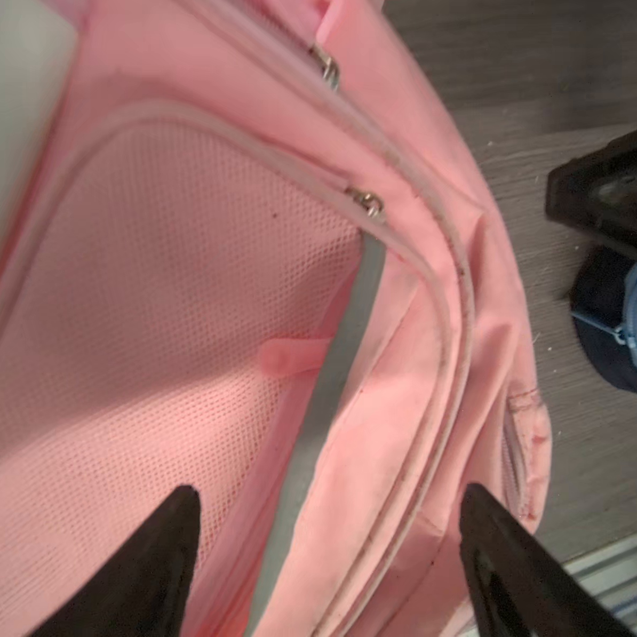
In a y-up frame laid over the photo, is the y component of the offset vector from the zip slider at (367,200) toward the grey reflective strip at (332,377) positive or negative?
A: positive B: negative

B

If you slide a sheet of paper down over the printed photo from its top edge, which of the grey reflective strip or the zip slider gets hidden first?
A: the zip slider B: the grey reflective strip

A

